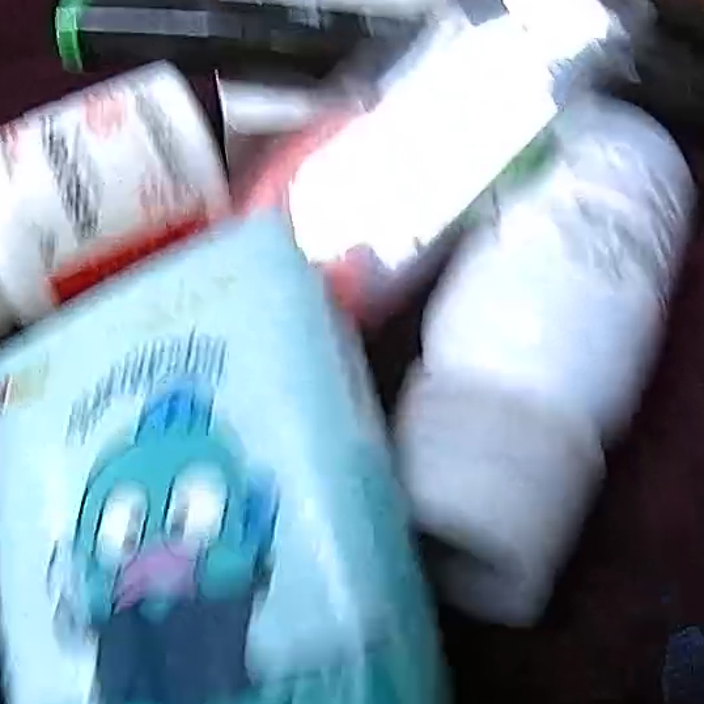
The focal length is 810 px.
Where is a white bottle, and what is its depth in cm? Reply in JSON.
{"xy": [542, 326], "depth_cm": 10.3}
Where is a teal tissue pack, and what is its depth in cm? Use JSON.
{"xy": [221, 669], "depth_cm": 8.1}
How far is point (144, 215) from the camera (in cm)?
11.6
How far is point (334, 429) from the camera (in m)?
0.087
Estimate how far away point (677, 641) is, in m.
0.100
